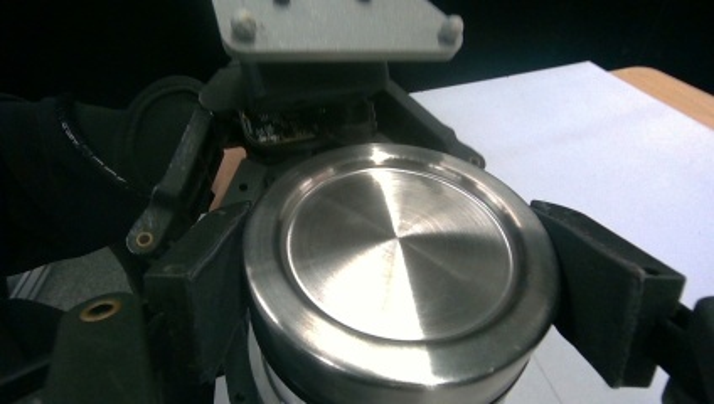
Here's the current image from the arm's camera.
As the crow flies, the steel lid at pixel <396, 253> to pixel <649, 317> is 0.045 m.
In this image, the depth of pixel <583, 308> is roughly 0.072 m.
Along the camera's viewing axis, the steel lid at pixel <396, 253> is 0.075 m out.
